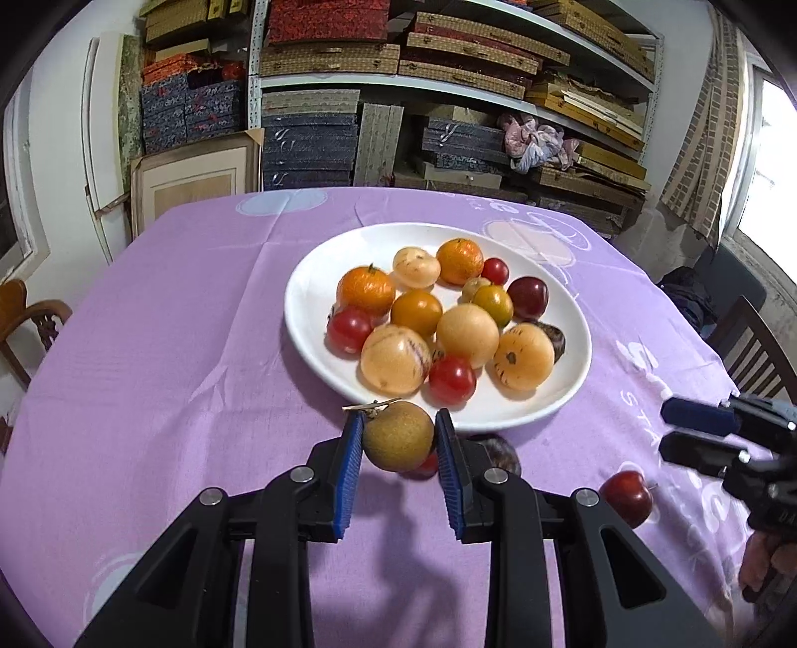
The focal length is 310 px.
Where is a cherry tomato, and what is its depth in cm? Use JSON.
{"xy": [349, 327], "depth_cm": 20.6}
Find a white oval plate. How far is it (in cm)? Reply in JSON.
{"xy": [493, 408], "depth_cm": 19.9}
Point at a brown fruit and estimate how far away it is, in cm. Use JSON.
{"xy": [397, 439], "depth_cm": 11.0}
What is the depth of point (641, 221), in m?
1.240
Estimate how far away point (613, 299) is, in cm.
36.2
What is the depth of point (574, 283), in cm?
37.1
